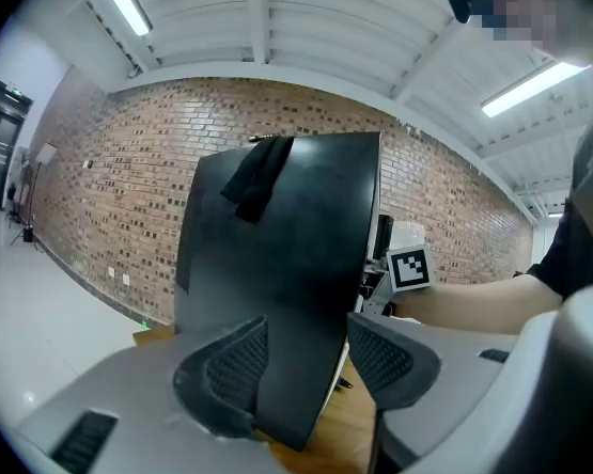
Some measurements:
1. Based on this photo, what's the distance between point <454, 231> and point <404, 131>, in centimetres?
119.9
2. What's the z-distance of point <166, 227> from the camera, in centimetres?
110.4
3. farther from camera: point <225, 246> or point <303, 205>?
point <225, 246>
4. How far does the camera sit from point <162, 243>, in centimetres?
110.2
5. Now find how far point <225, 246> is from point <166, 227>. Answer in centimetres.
129.8
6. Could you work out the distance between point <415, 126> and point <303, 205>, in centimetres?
198.7
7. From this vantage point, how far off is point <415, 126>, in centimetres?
124.0
